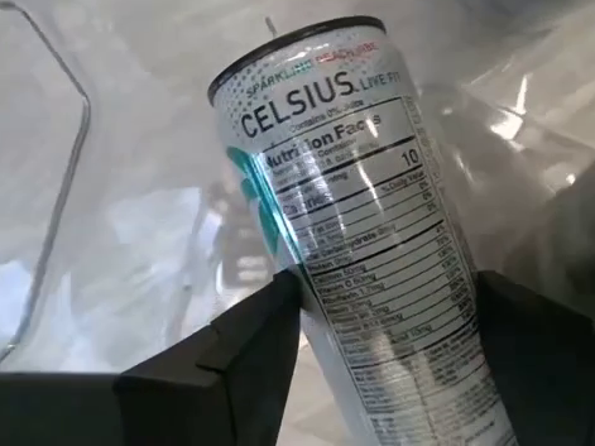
Question: In end-effector terms, how much left/right and up/down until the tool tip points at the white can? Reply in plain English.
Answer: The move is 0.4 inches left and 0.9 inches up.

